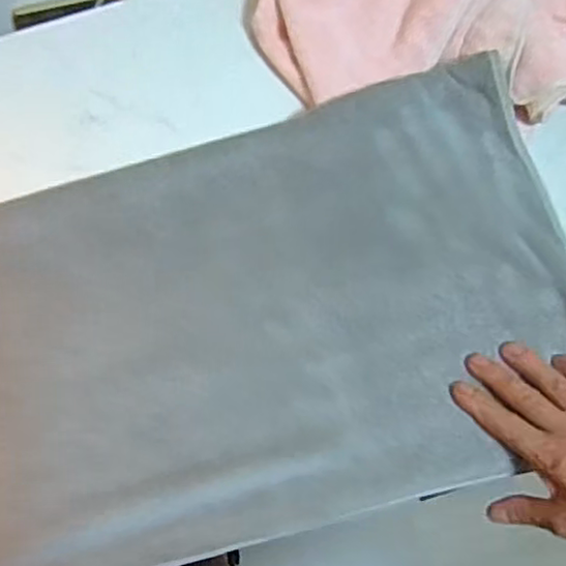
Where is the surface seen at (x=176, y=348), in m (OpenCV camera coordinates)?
(-0.087, 0.053, 0.524)

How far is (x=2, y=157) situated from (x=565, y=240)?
0.49m

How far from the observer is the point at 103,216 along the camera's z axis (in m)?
0.54

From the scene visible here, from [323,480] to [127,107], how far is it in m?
0.37

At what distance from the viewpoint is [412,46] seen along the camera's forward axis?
63.4 centimetres

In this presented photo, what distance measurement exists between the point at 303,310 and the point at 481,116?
0.741 feet

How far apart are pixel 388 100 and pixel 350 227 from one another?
0.372 feet

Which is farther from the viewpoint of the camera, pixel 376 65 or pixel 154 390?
pixel 376 65

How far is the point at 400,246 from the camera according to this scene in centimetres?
59.0

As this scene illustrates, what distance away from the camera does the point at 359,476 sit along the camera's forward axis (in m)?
0.51

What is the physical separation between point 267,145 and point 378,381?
220 millimetres

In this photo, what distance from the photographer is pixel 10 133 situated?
58.5cm

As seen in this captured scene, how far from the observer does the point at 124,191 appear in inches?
21.66

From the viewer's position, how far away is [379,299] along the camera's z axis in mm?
574

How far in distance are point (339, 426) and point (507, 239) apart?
8.55 inches

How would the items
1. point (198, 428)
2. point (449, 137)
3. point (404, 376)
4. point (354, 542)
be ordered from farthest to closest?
point (354, 542)
point (449, 137)
point (404, 376)
point (198, 428)

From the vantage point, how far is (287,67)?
626mm

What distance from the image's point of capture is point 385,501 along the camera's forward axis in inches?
20.30

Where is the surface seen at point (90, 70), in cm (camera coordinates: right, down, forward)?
(-18.2, -19.7, 62.1)

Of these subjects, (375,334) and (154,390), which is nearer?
(154,390)

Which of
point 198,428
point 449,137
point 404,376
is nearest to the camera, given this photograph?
point 198,428

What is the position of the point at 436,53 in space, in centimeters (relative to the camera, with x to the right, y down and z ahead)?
(12.1, -19.0, 63.7)
